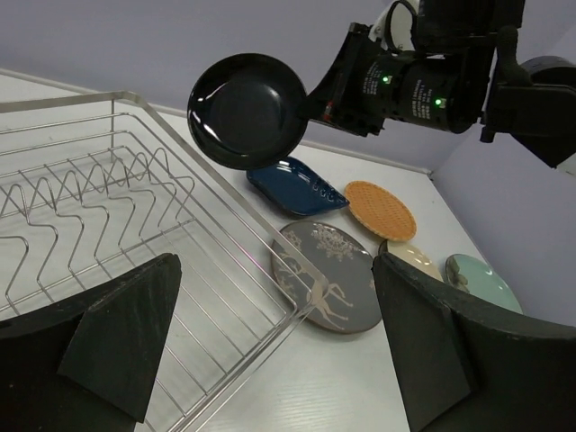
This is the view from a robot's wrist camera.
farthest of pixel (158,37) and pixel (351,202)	Pixel (351,202)
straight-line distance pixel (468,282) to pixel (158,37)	0.77 m
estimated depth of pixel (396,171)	0.97 m
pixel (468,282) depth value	0.75 m
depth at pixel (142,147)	0.60 m
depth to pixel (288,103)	0.41 m
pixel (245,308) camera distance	0.47 m
